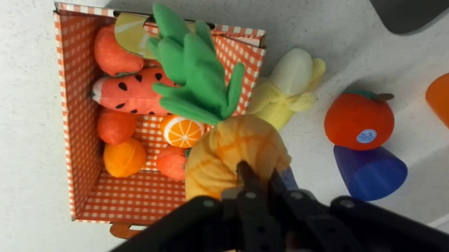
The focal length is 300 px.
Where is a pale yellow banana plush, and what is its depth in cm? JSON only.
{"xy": [282, 97], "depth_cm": 34.9}
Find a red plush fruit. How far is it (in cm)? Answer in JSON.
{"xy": [170, 161], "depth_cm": 39.5}
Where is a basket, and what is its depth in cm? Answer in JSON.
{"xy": [126, 201], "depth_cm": 40.9}
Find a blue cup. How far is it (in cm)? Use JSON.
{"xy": [373, 170], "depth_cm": 37.9}
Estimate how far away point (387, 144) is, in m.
0.46
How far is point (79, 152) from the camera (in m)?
0.34
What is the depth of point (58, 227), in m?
0.54
